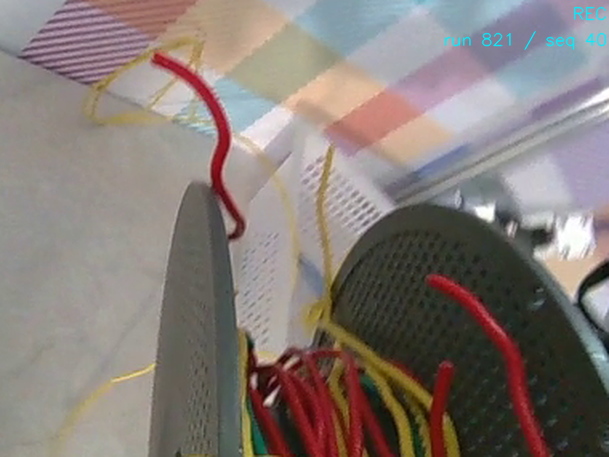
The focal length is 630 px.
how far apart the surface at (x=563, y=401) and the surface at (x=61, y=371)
around 37.4 centimeters
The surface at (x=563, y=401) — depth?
around 12.4 centimeters
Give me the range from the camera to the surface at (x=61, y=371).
around 42.0 centimeters
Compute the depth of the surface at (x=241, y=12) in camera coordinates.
around 55.0 centimeters
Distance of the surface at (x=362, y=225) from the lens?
around 74.7 centimeters
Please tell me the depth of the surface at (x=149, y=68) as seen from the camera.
around 57.9 centimeters
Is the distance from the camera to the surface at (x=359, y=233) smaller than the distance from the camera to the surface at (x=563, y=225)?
no
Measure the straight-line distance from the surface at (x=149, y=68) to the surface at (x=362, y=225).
around 30.6 centimeters
